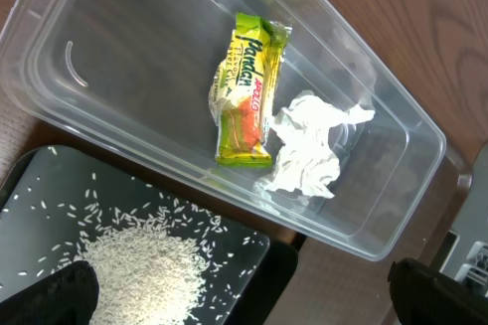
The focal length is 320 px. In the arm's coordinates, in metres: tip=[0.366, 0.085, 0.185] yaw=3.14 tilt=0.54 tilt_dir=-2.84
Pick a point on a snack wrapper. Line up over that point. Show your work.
Snack wrapper: pixel (245, 77)
Going straight down, the gripper lands at: (122, 143)
Error right in the image: about 0.089 m
Error up in the image: about 0.050 m
Image right, in the arm's axes = (cos(yaw), sin(yaw)) = (cos(3.14), sin(3.14)) = (-1.000, 0.002)
Image up, in the arm's axes = (-sin(yaw), cos(yaw)) = (-0.002, -1.000)
Move = error right * image right + error up * image up = 0.089 * (-1.000, 0.002) + 0.050 * (-0.002, -1.000) = (-0.089, -0.050) m
Target = tip + move = (0.366, 0.085) + (-0.089, -0.050) = (0.277, 0.035) m
Distance to move = sqrt((-0.089)^2 + (-0.050)^2) = 0.102 m
Lined up before moving (within 0.02 m)? 0.102 >= 0.02, so no
